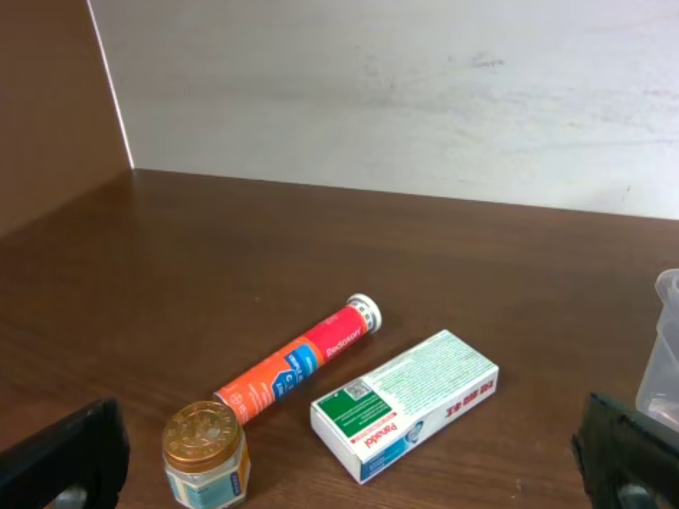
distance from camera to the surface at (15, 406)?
around 331 mm
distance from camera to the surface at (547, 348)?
around 359 mm
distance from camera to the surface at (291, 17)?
around 575 mm
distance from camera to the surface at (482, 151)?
around 579 mm
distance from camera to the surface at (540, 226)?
around 540 mm
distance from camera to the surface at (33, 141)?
around 595 mm
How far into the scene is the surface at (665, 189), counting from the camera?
around 533 mm
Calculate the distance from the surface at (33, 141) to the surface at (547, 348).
around 633 mm
